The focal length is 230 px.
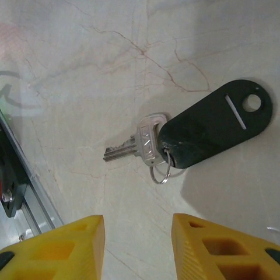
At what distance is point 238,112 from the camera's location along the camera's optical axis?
8.4cm

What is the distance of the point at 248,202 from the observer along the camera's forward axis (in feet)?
0.288

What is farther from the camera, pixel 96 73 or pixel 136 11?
pixel 96 73

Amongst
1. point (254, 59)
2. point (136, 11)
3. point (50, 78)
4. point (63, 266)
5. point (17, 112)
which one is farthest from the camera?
point (17, 112)

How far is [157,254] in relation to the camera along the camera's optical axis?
0.121 metres

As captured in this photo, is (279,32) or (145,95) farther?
(145,95)

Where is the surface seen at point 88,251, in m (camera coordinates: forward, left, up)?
(0.067, 0.015, -0.033)

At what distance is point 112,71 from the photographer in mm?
130

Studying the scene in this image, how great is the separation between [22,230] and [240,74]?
272 mm

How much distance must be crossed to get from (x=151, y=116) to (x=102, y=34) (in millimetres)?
60

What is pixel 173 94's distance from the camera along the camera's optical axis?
0.344 ft

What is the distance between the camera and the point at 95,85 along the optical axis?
0.141 meters

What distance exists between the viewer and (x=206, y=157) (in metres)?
0.094

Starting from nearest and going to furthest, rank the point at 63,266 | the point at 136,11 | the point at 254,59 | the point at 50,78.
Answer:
the point at 63,266
the point at 254,59
the point at 136,11
the point at 50,78

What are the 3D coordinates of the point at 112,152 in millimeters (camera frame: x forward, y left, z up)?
(137, 16, -7)

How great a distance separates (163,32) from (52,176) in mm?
146

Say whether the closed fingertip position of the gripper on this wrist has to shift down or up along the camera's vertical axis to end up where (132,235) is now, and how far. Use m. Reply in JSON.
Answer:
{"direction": "down", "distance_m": 0.020}

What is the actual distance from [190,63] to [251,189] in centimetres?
5.6

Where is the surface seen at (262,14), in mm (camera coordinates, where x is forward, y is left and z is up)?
(78, -41, 42)

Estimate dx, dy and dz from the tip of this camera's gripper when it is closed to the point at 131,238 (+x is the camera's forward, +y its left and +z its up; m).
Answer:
(0.041, 0.004, -0.022)

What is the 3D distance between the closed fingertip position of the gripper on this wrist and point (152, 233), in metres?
0.034

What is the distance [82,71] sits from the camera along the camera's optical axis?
14.9 centimetres

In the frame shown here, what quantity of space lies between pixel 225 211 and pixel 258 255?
3.3cm

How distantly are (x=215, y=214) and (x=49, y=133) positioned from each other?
145 mm

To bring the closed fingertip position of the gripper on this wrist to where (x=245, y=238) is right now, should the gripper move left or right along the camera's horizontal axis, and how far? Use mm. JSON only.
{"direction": "right", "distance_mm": 33}

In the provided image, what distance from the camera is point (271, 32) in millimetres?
77

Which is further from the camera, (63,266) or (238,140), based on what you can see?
(238,140)
